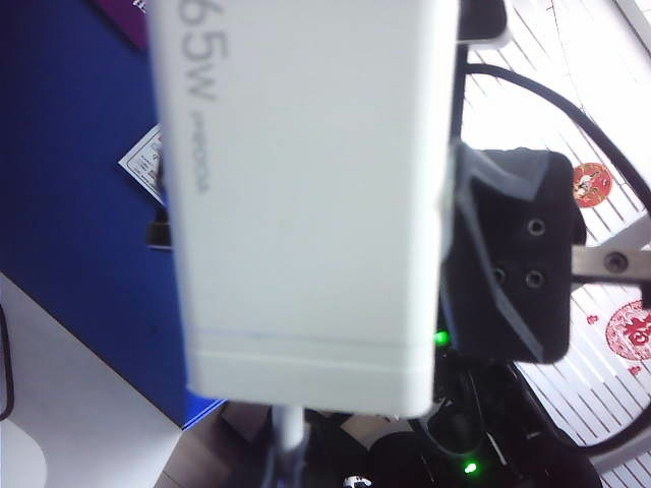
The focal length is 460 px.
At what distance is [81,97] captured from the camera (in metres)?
0.525

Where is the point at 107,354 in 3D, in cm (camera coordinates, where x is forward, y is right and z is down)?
(64.9, -31.7, 15.3)

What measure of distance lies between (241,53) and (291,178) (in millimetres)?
19

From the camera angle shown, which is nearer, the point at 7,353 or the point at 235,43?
the point at 235,43

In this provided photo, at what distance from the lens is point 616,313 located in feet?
6.154

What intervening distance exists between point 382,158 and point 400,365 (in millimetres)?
33

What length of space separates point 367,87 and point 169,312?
1.994 feet

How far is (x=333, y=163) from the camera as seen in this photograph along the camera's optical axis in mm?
67

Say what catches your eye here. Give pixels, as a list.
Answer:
- thin white Type-C charging cable (289, 447)

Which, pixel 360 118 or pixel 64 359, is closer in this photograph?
pixel 360 118

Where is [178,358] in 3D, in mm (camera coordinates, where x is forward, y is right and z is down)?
(642, -216, 157)

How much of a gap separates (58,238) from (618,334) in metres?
2.045

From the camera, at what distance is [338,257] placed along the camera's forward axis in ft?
0.230

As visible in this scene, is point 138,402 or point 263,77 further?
point 138,402

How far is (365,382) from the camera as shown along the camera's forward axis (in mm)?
76

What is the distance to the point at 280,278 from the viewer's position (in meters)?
0.073

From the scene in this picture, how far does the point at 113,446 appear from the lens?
58.2 cm

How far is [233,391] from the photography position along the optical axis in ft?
0.268
